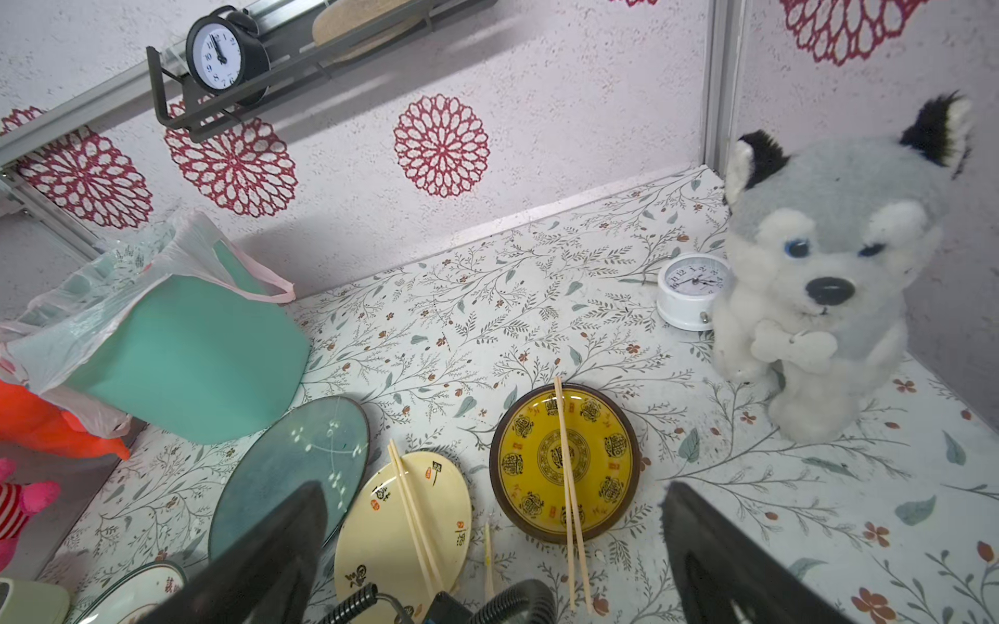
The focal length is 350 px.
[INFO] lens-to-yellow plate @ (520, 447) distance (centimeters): 38.6
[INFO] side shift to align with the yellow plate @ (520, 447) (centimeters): 2.5 to the right
